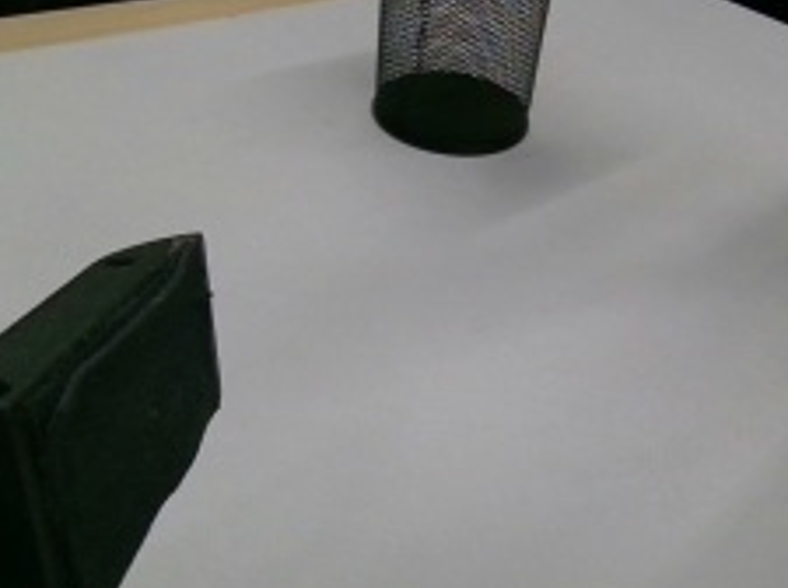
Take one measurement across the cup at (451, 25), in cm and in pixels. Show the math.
Actual span ~ 7.7 cm
Edge pixels: (379, 23), (543, 29)
Span in the image = sqrt((543 - 379)**2 + (29 - 23)**2) = 164 px
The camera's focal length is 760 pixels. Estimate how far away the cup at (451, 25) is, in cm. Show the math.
Distance from the camera = focal length * actual span / span in the image = 760 * 7.7 / 164 = 35.7 cm
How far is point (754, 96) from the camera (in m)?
0.494
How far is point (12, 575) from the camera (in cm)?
6.6
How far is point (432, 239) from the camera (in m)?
0.320
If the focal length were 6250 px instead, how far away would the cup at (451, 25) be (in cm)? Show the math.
Distance from the camera = focal length * actual span / span in the image = 6250 * 7.7 / 164 = 293.4 cm
